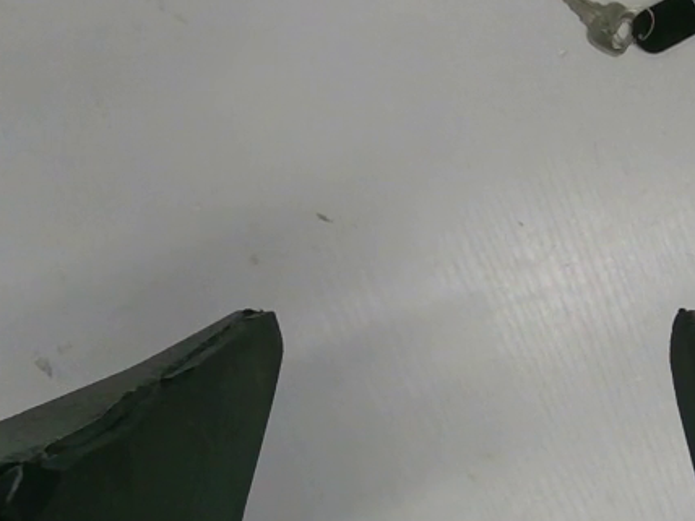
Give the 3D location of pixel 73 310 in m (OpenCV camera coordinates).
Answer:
(-0.118, 0.022, 0.338)

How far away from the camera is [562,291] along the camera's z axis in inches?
12.49

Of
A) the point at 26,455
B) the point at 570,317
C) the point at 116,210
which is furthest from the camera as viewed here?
the point at 116,210

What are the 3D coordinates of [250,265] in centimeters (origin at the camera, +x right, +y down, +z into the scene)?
(-4.2, 0.2, 33.1)

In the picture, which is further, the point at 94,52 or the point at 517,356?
the point at 94,52

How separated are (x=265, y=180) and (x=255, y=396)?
0.200 metres

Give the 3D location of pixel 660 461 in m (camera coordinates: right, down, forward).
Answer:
(0.145, 0.094, 0.310)

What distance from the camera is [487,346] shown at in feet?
1.049

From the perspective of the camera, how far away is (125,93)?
1.114 feet

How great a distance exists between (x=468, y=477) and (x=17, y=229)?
0.753 ft

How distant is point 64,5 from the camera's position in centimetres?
34.4

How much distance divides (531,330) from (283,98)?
15.7cm

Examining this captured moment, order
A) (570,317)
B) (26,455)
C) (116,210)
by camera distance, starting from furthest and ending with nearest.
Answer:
(116,210) → (570,317) → (26,455)

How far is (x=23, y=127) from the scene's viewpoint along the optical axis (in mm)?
344

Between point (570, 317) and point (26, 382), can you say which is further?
point (26, 382)

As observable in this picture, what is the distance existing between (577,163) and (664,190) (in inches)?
1.75

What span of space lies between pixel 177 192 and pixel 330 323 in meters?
0.091

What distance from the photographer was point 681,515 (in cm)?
30.8

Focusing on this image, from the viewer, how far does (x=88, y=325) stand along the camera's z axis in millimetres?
337

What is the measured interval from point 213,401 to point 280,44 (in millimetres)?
246

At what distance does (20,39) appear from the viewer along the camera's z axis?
0.345 metres

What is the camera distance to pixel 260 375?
0.146 m
